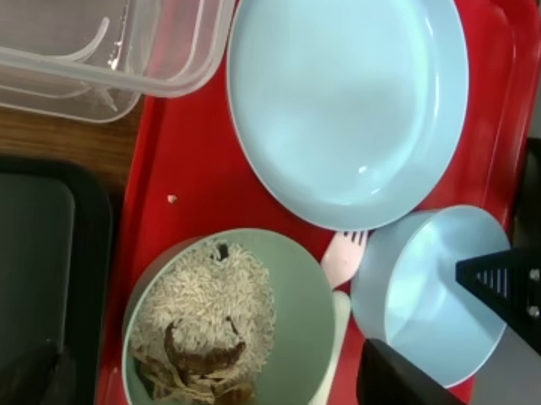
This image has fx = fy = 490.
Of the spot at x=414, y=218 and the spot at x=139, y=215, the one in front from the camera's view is the spot at x=139, y=215.
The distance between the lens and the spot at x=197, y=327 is 0.259 meters.
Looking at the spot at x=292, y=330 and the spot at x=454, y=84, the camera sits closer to the spot at x=292, y=330.
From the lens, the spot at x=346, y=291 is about 0.337 meters away.
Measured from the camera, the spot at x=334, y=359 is 0.331 meters away.
